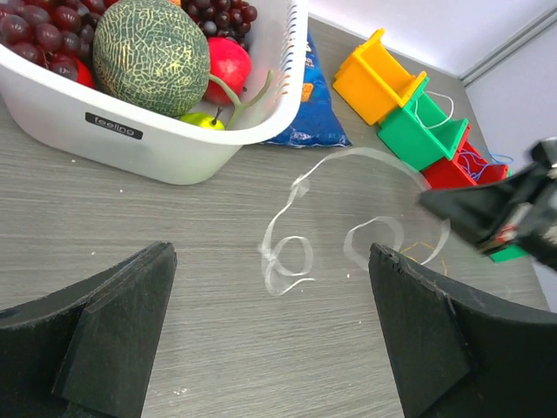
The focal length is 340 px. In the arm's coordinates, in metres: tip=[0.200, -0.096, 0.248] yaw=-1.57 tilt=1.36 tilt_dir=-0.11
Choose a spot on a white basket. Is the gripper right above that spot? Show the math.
White basket: at (175, 152)
Going straight down, the gripper lands at: (163, 323)
Offset right in the picture: about -0.027 m, after correcting for the viewing angle (in raw pixels, the point is right of the landing spot)
Offset up in the picture: about 0.137 m
Picture right, in the arm's axes = (cos(yaw), sin(yaw)) = (cos(-1.57), sin(-1.57)) = (0.001, -1.000)
Picture up, in the arm's axes = (-sin(yaw), cos(yaw)) = (1.000, 0.001)
Move = offset right * picture right + offset up * picture up = -0.027 * (0.001, -1.000) + 0.137 * (1.000, 0.001) = (0.137, 0.027) m
New position = tip + move = (0.200, -0.096) + (0.137, 0.027) = (0.337, -0.069) m
Length of the move = sqrt(0.137^2 + 0.027^2) = 0.140 m
Lined up (within 0.02 m)? 0.140 >= 0.02, so no
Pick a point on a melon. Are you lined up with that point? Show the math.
Melon: at (151, 61)
Going straight down, the gripper lands at: (163, 323)
Offset right in the picture: about -0.064 m
Offset up in the picture: about 0.213 m
Picture right, in the arm's axes = (cos(yaw), sin(yaw)) = (cos(-1.57), sin(-1.57)) = (0.001, -1.000)
Picture up, in the arm's axes = (-sin(yaw), cos(yaw)) = (1.000, 0.001)
Move = offset right * picture right + offset up * picture up = -0.064 * (0.001, -1.000) + 0.213 * (1.000, 0.001) = (0.213, 0.064) m
New position = tip + move = (0.200, -0.096) + (0.213, 0.064) = (0.413, -0.032) m
Length of the move = sqrt(0.213^2 + 0.064^2) = 0.222 m
Lined up (within 0.02 m)? 0.222 >= 0.02, so no
